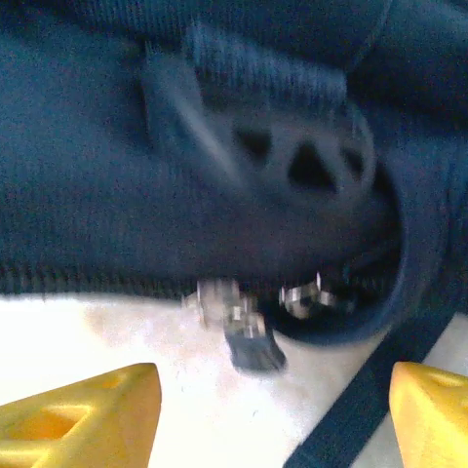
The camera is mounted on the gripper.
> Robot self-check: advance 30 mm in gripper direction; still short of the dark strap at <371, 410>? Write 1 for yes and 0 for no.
1
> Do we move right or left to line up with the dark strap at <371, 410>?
right
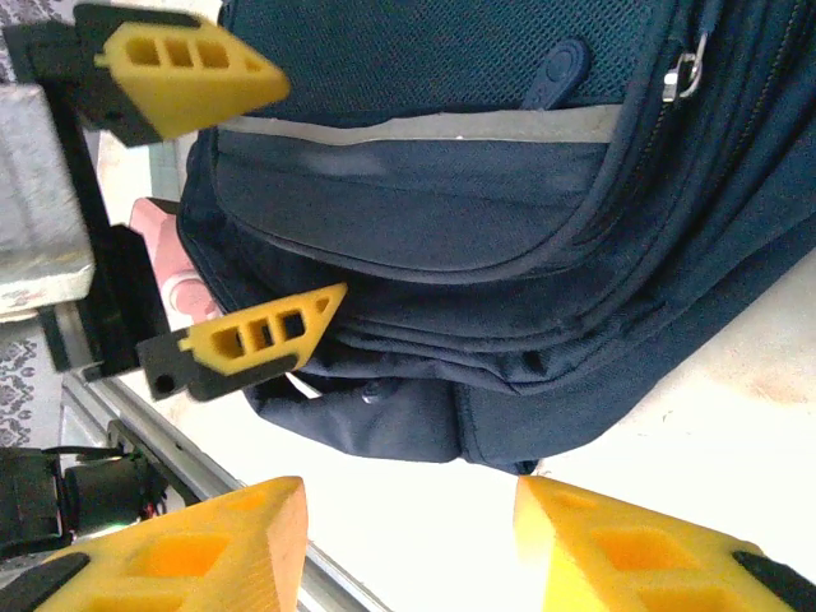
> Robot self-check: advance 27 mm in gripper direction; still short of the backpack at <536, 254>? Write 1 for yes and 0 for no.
1
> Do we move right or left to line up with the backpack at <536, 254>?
right
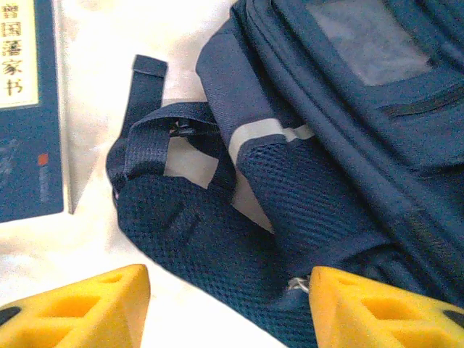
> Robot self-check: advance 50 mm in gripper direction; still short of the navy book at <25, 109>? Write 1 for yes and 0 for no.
1
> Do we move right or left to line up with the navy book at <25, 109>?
left
